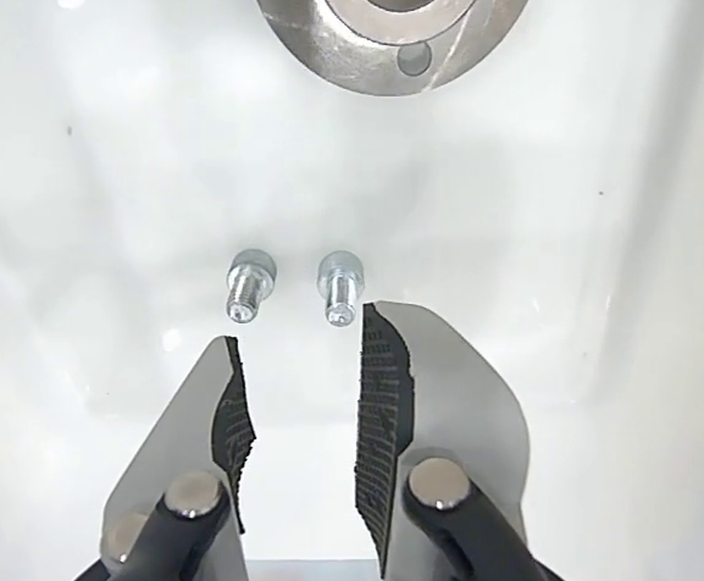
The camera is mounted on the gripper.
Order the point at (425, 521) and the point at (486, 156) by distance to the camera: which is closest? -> The point at (425, 521).
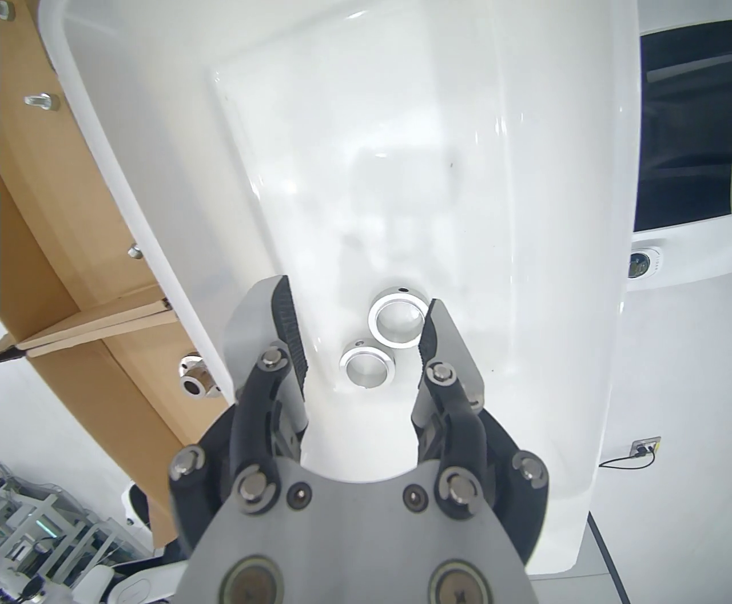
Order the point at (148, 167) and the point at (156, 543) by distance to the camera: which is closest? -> The point at (148, 167).
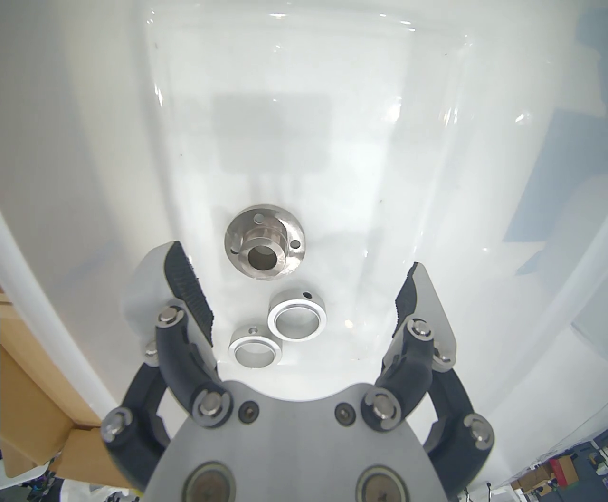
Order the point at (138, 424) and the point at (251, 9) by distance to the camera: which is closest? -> The point at (138, 424).
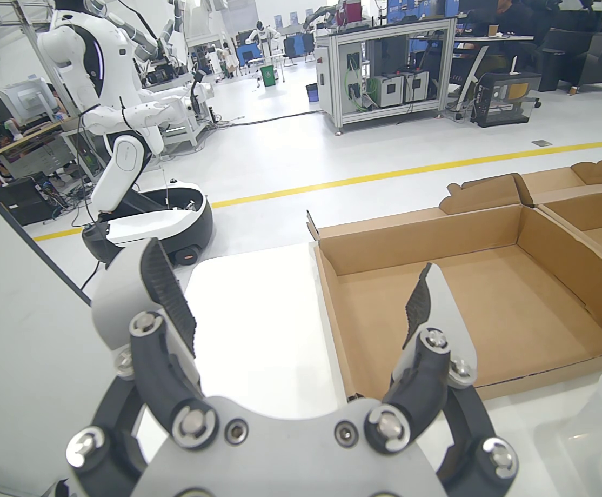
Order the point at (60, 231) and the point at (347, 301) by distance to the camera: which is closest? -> The point at (347, 301).
